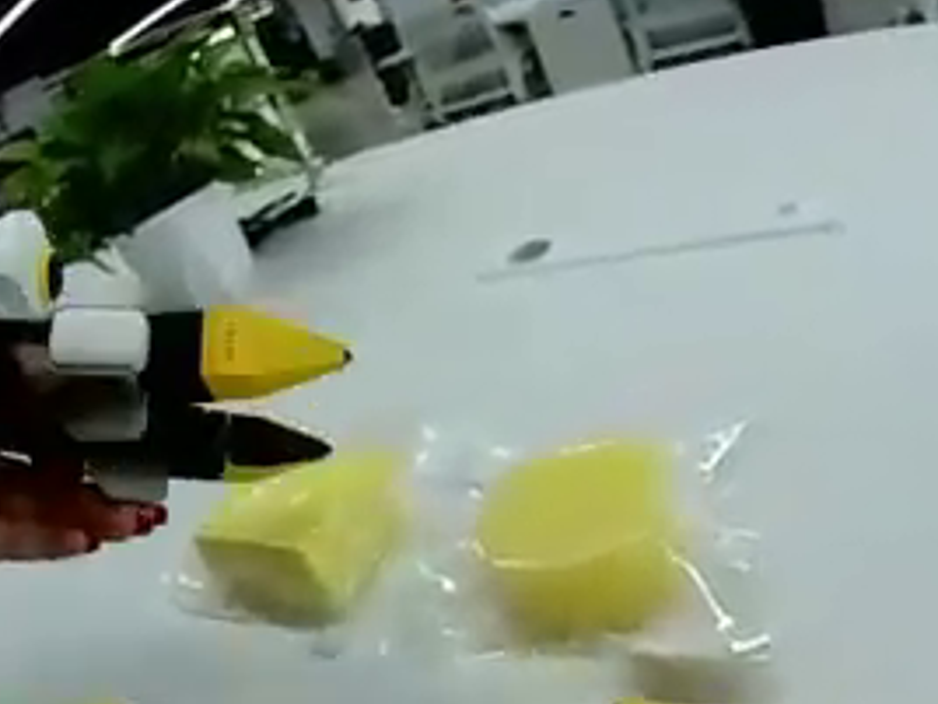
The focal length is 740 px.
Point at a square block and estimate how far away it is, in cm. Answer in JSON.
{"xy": [295, 534], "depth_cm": 32.7}
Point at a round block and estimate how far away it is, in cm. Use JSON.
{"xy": [582, 534], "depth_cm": 25.5}
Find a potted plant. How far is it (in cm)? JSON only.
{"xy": [162, 124], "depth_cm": 76.4}
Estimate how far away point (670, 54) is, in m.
2.68
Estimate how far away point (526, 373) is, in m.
0.43
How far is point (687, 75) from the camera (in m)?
0.88
